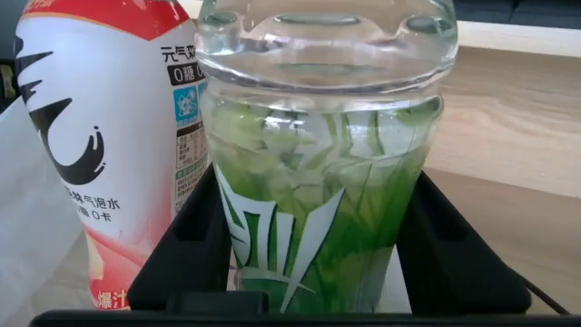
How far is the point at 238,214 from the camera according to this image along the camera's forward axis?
81 mm

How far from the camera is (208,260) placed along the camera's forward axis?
0.247ft

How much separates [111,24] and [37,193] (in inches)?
5.20

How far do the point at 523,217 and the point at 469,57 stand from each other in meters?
0.177

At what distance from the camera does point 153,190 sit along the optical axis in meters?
0.105

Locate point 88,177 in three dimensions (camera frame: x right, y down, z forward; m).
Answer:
(-0.065, 0.005, 0.096)

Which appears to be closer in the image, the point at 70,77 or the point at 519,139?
the point at 70,77

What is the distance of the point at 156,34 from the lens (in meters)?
0.088

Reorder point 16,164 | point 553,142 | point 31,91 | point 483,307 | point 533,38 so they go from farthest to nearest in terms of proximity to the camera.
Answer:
point 553,142, point 533,38, point 16,164, point 31,91, point 483,307

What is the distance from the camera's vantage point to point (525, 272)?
24.1cm

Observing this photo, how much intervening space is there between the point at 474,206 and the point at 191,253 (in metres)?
0.330

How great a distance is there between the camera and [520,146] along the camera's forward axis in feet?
1.128

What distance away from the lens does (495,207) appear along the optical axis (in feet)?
1.045

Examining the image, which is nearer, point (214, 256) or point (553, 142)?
point (214, 256)

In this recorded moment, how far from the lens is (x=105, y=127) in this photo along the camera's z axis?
0.288 feet

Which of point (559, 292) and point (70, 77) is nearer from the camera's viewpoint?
point (70, 77)

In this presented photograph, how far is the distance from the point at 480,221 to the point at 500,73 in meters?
0.161

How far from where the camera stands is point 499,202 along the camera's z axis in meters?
0.328

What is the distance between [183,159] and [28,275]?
12.8cm

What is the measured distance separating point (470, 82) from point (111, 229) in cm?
36.7

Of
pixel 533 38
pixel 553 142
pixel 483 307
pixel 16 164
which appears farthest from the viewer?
pixel 553 142

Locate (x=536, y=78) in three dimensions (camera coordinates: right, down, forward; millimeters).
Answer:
(260, -88, 311)

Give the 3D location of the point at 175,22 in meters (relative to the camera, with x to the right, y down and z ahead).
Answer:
(-0.036, -0.045, 0.095)
